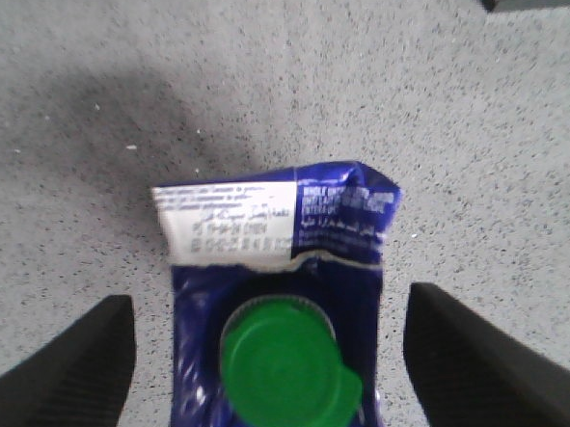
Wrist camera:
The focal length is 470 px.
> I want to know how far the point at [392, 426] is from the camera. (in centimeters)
Roughly 30.3 centimeters.
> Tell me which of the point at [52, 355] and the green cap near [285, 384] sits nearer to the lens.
The point at [52, 355].
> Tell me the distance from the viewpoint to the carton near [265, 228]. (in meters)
Roughly 0.127 meters.
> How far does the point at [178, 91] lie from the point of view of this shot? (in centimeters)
Roughly 34.6 centimeters.
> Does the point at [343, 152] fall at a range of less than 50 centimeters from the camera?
Yes.
